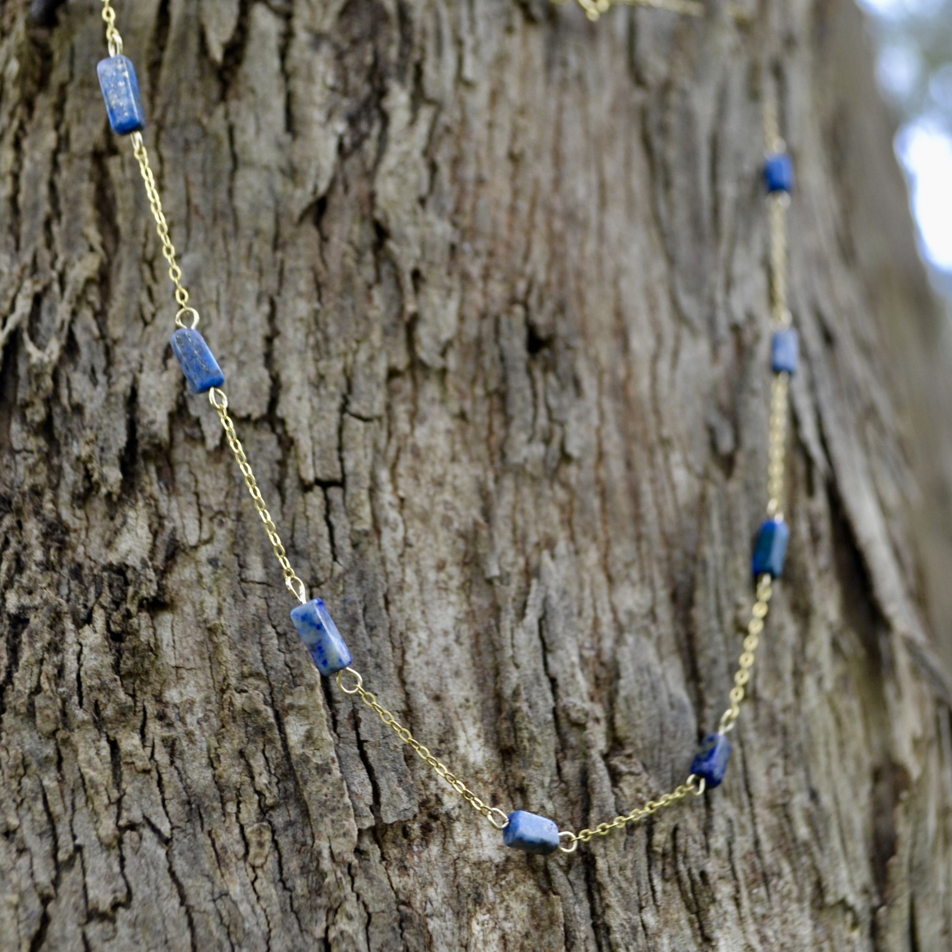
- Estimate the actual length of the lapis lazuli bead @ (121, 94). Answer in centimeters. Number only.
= 1
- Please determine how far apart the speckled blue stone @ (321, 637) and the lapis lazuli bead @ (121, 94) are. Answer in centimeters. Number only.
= 8
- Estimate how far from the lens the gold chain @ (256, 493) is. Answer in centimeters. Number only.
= 19
